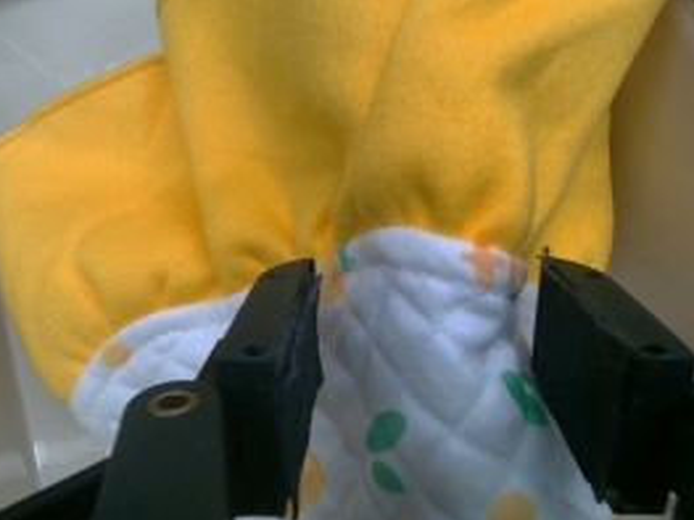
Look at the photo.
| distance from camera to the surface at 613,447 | 6.7 centimetres |
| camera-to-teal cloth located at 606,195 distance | not found |
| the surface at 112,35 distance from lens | 20.5 centimetres |
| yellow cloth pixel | 365,85 |
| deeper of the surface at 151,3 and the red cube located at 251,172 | not in frame |
